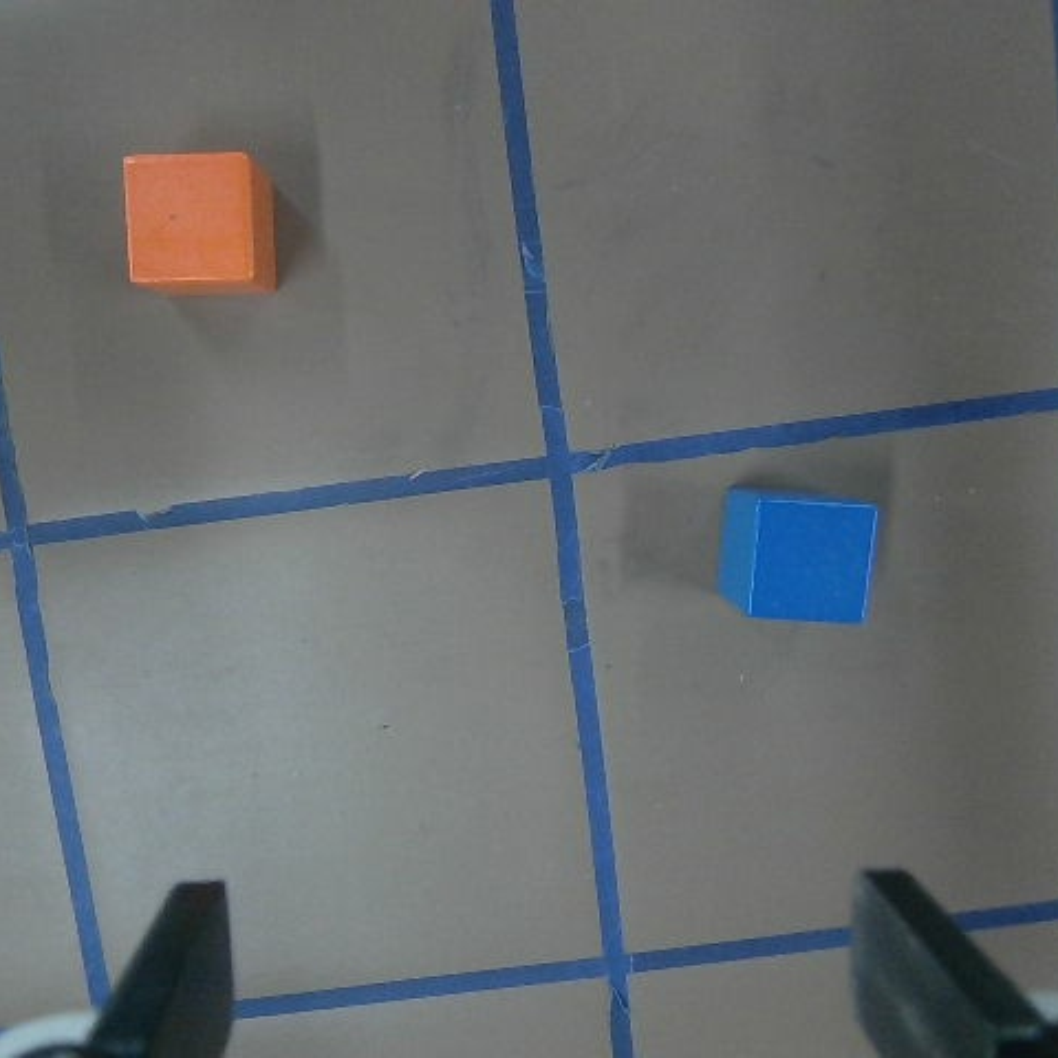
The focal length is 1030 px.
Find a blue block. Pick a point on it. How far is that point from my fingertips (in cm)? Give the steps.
Where the fingertips would meet: pixel (533, 898), depth ≈ 16.0 cm
Blue block: pixel (799, 552), depth ≈ 40.6 cm
Forward = object depth - fingertip depth = 40.6 - 16.0 = 24.6 cm
Right of the fingertips ≈ 12.3 cm
Down from the fingertips ≈ -4.9 cm
Distance = √(forward² + right² + down²) = √(24.6² + 12.3² + (-4.9)²) = 27.9 cm
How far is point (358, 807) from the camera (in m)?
0.473
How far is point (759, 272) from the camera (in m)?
0.442
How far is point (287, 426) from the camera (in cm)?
45.2
